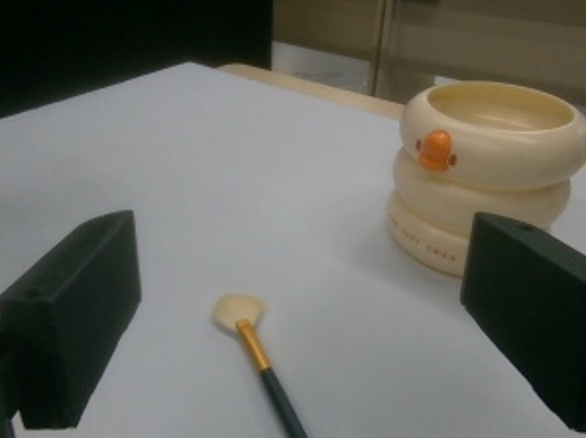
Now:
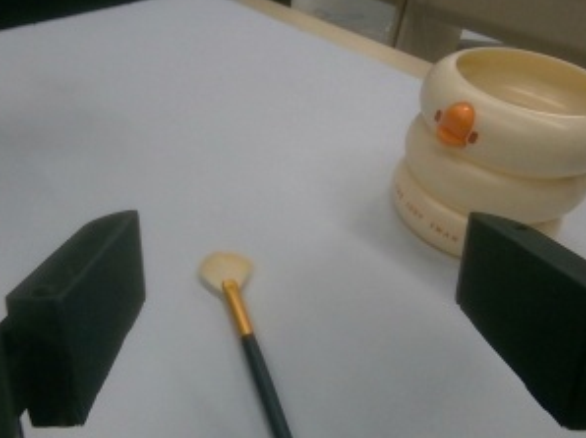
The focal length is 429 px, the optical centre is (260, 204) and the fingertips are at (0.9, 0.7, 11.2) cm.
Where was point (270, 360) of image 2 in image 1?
[290, 391]
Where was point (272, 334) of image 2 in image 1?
[289, 367]
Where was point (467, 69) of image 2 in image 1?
[438, 103]
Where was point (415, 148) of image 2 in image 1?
[403, 178]
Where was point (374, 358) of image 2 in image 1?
[391, 380]
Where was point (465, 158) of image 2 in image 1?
[449, 180]
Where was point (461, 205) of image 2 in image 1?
[452, 225]
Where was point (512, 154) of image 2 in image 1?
[490, 170]
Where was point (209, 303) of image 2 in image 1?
[225, 344]
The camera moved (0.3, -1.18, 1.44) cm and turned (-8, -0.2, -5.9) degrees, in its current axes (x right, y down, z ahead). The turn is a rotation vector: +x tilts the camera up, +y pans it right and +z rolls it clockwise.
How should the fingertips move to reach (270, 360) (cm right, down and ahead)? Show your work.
In image 1: (290, 391)
Lens distortion: small
Without the rotation = (290, 391) rotated by (8, 0.2, 5.9) degrees = (275, 326)
Shift in y = 326 - 360 = -34 px
Pixels from centre = 326 - 204 = 122 px
Depth = (focal length · move down - pixels from centre · move ahead) / shift = (429 · (-1.18) - 122 · 1.44) / (-34) = (-506.22 - 175.68) / (-34) = -681.9 / (-34) = 20.1 cm
Right of the camera = (x - centre x) · depth / focal length = (270 - 260) · 20.1 / 429 = 0.5 cm
Down from the camera = (y - centre y) · depth / focal length = (360 - 204) · 20.1 / 429 = 7.3 cm
Offset = (right, down, depth) - fingertips = (0.5, 7.3, 20.1) - (0.9, 0.7, 11.2) = (-0.4, 6.6, 8.9) cm
Between the fingers? no
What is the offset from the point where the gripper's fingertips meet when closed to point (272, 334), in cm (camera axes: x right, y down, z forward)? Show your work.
In image 1: (289, 367)
Lens distortion: small
Without the rotation = (289, 367) rotated by (8, 0.2, 5.9) degrees = (276, 304)
Shift in y = 304 - 334 = -30 px
Pixels from centre = 304 - 204 = 100 px
Depth = (focal length · move down - pixels from centre · move ahead) / shift = (429 · (-1.18) - 100 · 1.44) / (-30) = (-506.22 - 144) / (-30) = -650.22 / (-30) = 21.7 cm
Right of the camera = (x - centre x) · depth / focal length = (272 - 260) · 21.7 / 429 = 0.6 cm
Down from the camera = (y - centre y) · depth / focal length = (334 - 204) · 21.7 / 429 = 6.6 cm
Offset = (right, down, depth) - fingertips = (0.6, 6.6, 21.7) - (0.9, 0.7, 11.2) = (-0.3, 5.9, 10.5) cm
Between the fingers? no
